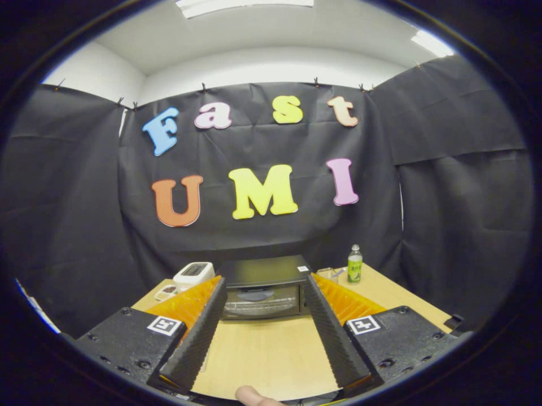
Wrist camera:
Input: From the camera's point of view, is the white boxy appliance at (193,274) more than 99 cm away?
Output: No
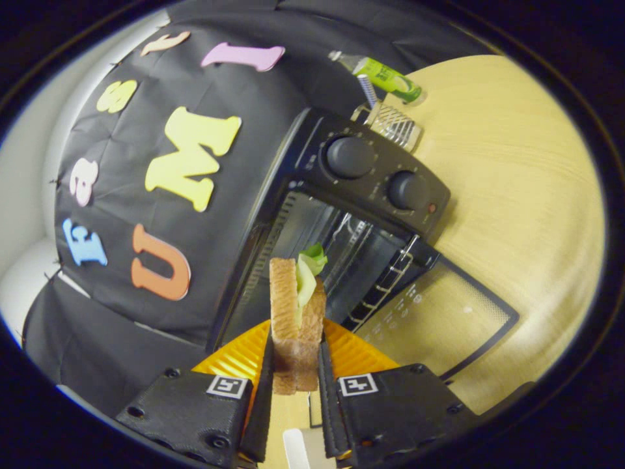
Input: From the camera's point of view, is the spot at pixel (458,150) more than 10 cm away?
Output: Yes
